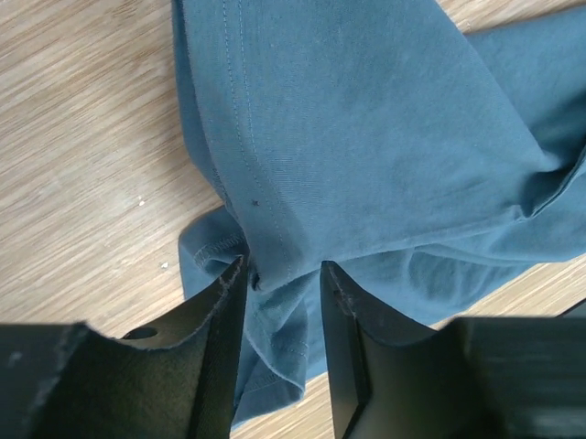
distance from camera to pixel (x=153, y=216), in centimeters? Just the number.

17.4

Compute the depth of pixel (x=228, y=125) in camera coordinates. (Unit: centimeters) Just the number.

15.3

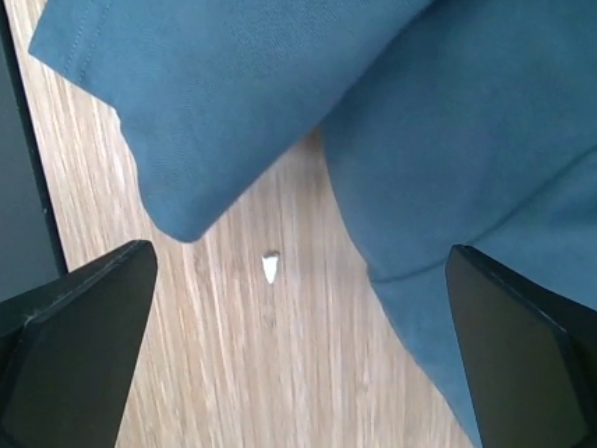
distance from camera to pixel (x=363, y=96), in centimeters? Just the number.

17.4

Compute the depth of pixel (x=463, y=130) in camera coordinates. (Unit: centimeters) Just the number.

17.0

